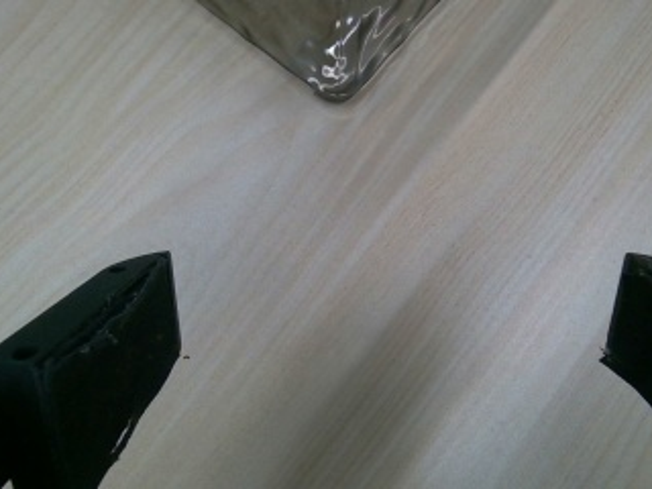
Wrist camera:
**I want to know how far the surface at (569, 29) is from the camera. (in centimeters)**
17.2 cm

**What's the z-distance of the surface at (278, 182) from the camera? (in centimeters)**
16.2 cm

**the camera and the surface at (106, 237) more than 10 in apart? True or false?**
false

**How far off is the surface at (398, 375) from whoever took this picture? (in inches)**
5.8 in

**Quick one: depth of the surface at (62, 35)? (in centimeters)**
17.8 cm

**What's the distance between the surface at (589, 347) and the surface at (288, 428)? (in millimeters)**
106 mm

